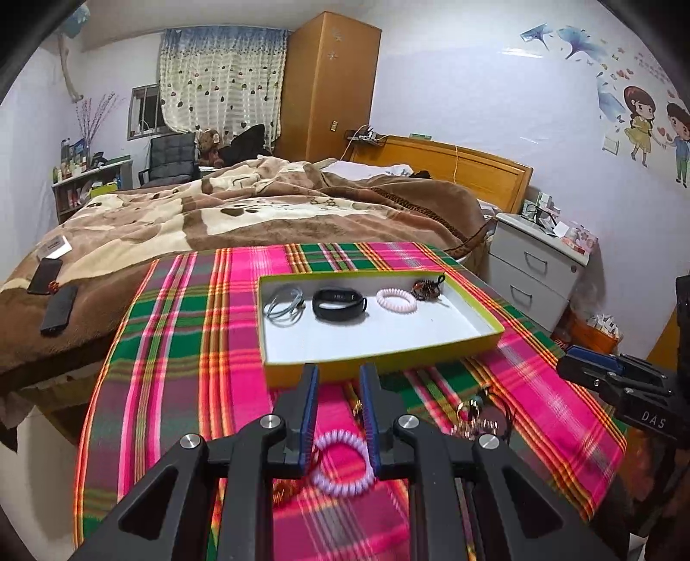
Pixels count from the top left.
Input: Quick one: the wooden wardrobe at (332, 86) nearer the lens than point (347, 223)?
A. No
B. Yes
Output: A
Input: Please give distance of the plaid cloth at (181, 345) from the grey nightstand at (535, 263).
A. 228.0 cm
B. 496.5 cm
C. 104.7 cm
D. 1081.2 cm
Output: C
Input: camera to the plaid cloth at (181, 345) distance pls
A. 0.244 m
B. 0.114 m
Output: A
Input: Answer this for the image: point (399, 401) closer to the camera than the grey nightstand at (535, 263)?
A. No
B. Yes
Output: B
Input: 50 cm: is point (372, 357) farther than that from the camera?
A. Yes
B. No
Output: B
